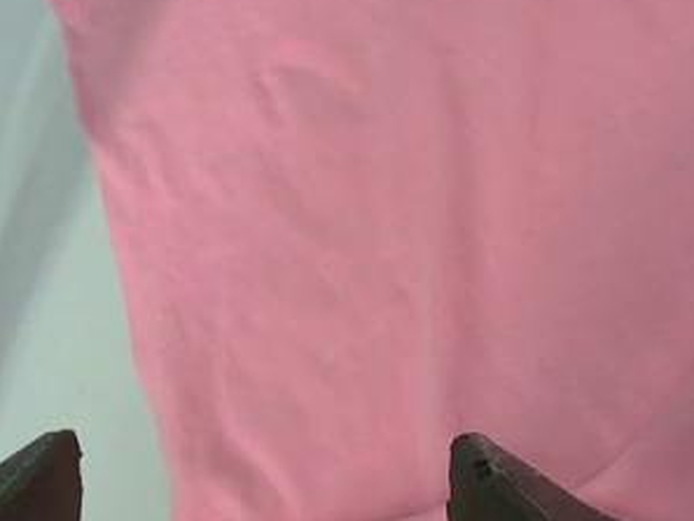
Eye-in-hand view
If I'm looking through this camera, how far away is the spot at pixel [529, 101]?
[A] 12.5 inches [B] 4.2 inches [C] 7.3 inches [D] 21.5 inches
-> A
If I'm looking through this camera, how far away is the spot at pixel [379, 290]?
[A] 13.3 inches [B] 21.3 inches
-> A
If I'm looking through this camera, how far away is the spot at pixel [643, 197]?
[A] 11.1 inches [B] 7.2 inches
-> A
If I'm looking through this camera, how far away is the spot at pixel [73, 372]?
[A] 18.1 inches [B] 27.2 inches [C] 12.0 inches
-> A
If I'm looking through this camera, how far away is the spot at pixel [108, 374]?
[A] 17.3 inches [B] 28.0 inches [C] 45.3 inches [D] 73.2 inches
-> A
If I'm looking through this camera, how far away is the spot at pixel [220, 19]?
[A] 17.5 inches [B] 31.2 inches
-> A
